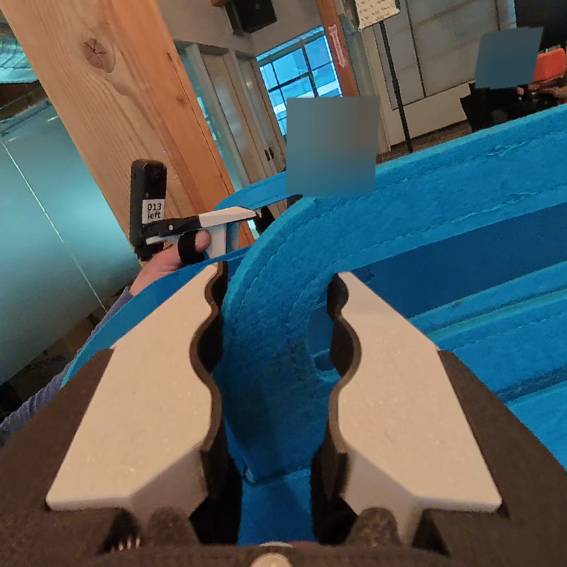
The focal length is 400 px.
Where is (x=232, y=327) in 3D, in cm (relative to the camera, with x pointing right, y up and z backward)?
(-1.6, -1.4, -12.3)

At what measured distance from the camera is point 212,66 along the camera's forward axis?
4.733 metres

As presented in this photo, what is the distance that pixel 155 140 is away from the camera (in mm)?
651

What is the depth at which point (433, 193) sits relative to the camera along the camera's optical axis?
0.120 meters

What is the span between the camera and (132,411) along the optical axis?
0.074 metres

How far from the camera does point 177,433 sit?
7.1cm

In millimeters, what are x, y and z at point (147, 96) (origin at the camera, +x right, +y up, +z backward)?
(-212, 286, -631)

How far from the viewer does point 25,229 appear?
6.314 ft

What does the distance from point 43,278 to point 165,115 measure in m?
1.654

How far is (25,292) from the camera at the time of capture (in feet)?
6.053

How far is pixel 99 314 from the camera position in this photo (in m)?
2.309

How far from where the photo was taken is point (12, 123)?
387.1 cm

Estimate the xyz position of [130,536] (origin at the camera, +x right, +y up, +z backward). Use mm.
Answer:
(-24, -40, -61)
